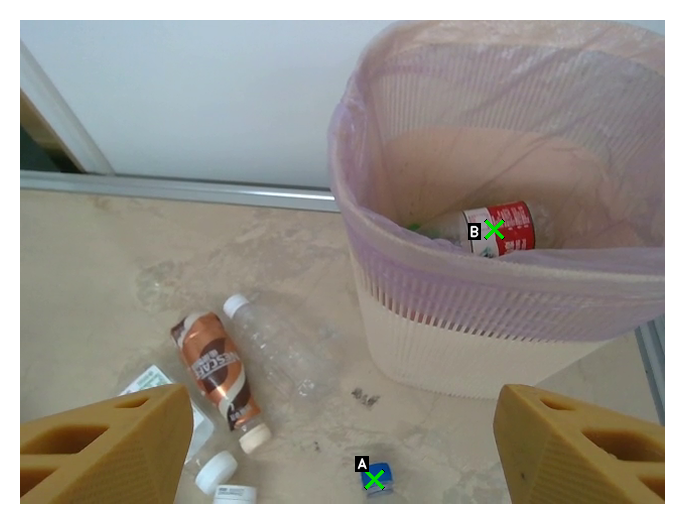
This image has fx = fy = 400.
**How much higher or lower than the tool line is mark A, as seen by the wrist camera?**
It's 28.7 centimetres down.

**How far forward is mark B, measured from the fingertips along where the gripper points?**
Mark B: 32.6 centimetres.

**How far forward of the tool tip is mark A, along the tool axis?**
Approx. 17.6 centimetres.

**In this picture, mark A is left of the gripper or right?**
Right.

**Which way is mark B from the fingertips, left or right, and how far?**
About 16.0 centimetres right, I think.

